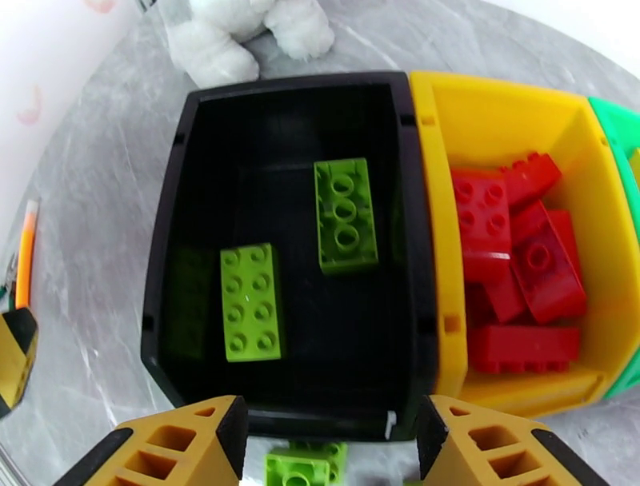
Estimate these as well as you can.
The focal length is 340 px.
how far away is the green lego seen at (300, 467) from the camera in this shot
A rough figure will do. 13 cm.
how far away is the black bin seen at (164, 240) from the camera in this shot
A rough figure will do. 14 cm.
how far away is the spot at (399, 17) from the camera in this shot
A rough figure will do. 28 cm.
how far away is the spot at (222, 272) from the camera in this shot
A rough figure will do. 19 cm.
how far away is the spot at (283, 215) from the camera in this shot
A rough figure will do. 22 cm.
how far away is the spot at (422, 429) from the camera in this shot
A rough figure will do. 9 cm.
